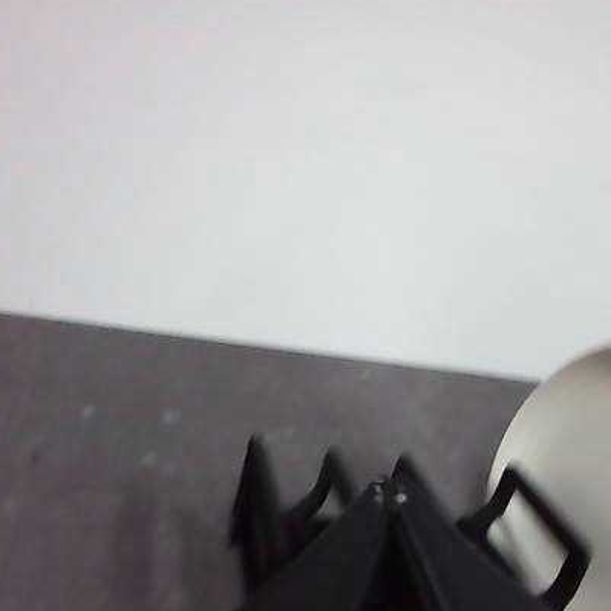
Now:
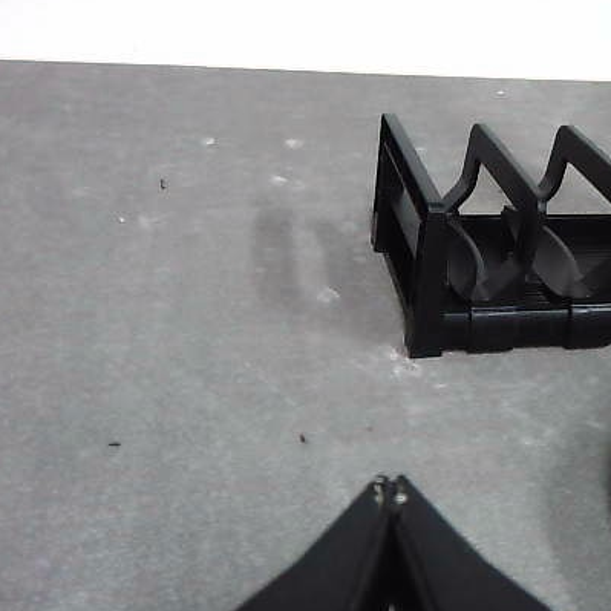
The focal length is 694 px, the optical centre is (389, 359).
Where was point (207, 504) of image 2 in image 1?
out of view
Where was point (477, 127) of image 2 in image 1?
[331, 452]
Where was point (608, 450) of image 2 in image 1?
out of view
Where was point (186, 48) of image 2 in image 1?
[82, 307]
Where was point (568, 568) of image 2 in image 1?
out of view
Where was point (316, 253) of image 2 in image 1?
[174, 548]
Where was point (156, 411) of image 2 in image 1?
out of view
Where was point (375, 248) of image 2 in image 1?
[231, 545]
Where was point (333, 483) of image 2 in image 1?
out of view
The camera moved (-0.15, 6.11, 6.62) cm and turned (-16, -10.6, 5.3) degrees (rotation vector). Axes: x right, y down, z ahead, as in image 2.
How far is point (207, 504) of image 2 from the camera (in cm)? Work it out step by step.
Same point in image 1: out of view, so can't triangulate
Depth by eye ≈ 25.3 cm
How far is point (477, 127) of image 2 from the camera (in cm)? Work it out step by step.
Same point in image 1: (331, 452)
Lens distortion: small
Without the rotation = (331, 452) rotated by (16, 10.6, -5.3) degrees = (460, 256)
Shift in y = 256 − 127 = 129 px
Pixels from centre = 256 − 359 = -103 px
Depth = (focal length × move down − pixels from centre × move ahead) / shift = (694 × 6.11 − (-103) × 6.62) / 129 = (4240.34 − (-681.86)) / 129 = 4922.2 / 129 = 38.2 cm
